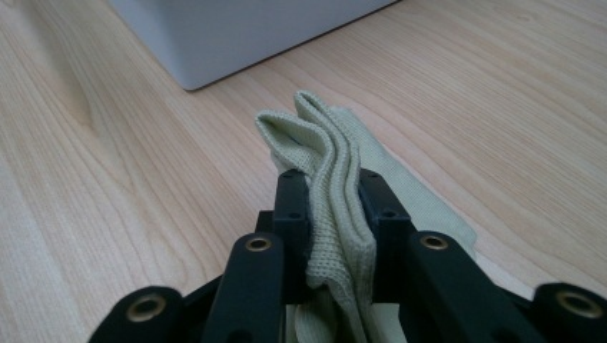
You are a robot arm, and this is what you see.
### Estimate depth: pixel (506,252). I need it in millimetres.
around 139 millimetres

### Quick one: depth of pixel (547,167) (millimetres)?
around 165 millimetres

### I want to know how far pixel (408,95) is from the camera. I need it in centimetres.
around 19.1 centimetres

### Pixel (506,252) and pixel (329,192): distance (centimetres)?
around 10.1 centimetres

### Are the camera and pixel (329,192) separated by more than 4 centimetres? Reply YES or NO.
YES

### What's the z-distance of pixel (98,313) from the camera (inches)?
around 4.6 inches

